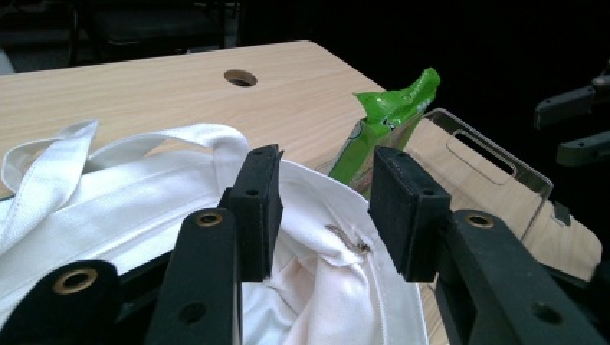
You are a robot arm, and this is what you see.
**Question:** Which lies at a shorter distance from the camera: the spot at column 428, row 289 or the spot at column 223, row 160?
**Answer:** The spot at column 223, row 160.

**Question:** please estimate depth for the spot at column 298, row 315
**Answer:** 0.230 m.

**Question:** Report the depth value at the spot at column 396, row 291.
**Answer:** 0.186 m.

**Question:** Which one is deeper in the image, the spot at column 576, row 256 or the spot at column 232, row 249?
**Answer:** The spot at column 576, row 256.

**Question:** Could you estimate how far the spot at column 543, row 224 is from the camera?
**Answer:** 0.418 m.

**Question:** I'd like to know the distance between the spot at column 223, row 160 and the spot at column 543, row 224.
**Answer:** 0.440 m.

